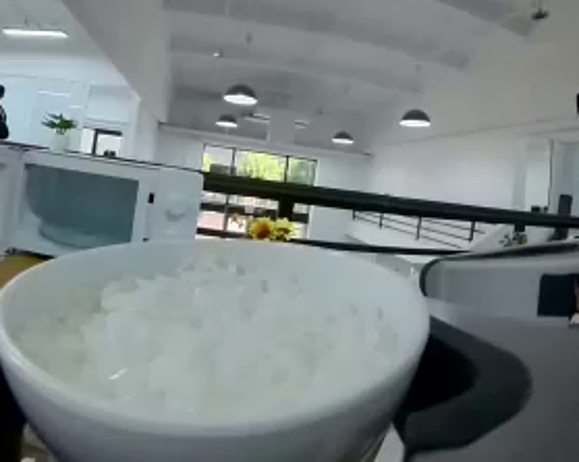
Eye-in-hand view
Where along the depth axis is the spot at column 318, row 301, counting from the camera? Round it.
11 cm

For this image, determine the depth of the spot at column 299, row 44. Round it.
447 cm

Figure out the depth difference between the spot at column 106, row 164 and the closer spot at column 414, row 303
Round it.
48 cm

